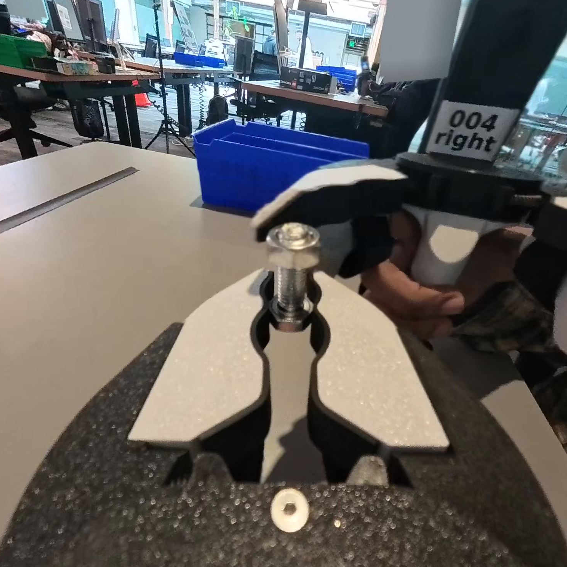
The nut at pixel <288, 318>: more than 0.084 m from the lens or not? Yes.
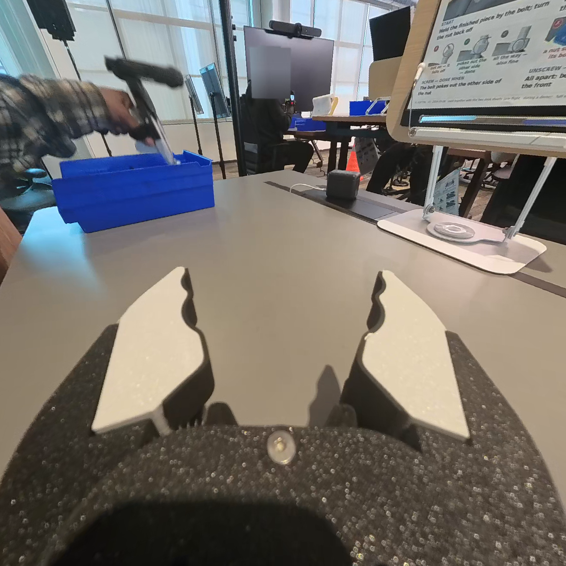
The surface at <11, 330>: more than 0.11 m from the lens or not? Yes.
